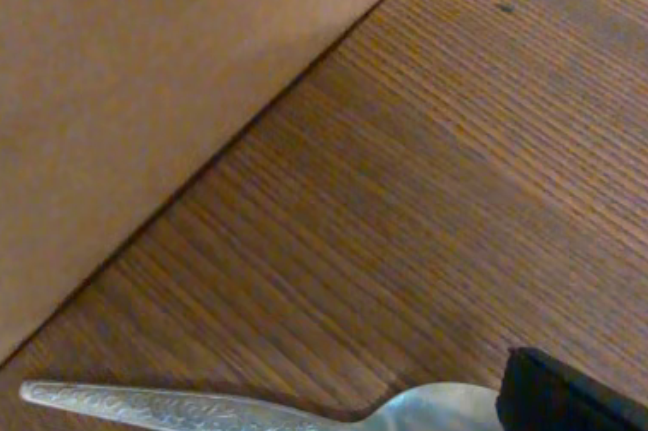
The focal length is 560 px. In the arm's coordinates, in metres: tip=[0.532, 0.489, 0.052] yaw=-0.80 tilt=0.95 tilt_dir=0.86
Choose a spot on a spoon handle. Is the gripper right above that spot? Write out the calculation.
Spoon handle: at (224, 419)
Going straight down, the gripper lands at: (262, 412)
Error right in the image ≈ -0.010 m
Error up in the image ≈ -0.002 m
Image right, in the arm's axes = (cos(yaw), sin(yaw)) = (cos(-0.80), sin(-0.80)) = (0.697, -0.717)
Image up, in the arm's axes = (-sin(yaw), cos(yaw)) = (0.717, 0.697)
Move = error right · image right + error up · image up = -0.010 · (0.697, -0.717) + (-0.002) · (0.717, 0.697) = (-0.008, 0.006) m
Target = tip + move = (0.532, 0.489) + (-0.008, 0.006) = (0.524, 0.495) m
Length of the move = √((-0.008)² + 0.006²) = 0.010 m
Lined up (within 0.02 m)? 0.010 < 0.02, so yes
